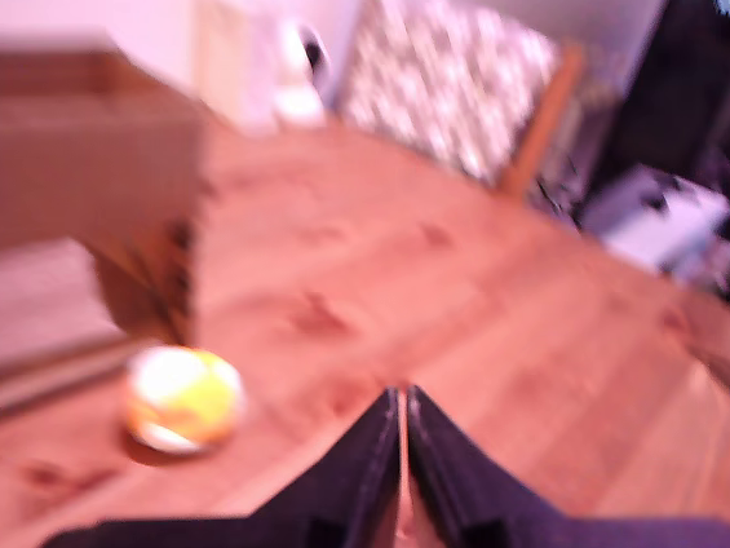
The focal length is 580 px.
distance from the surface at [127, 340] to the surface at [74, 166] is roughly 12.8 cm
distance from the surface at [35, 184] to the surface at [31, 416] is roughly 12.7 cm
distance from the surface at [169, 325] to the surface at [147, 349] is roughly 1.9 cm
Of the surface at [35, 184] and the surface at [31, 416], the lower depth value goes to the surface at [35, 184].
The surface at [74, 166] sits 26.0 cm from the camera.
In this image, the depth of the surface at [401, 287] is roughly 45.4 cm.
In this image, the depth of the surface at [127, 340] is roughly 35.2 cm.
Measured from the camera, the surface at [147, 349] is 35.5 cm away.
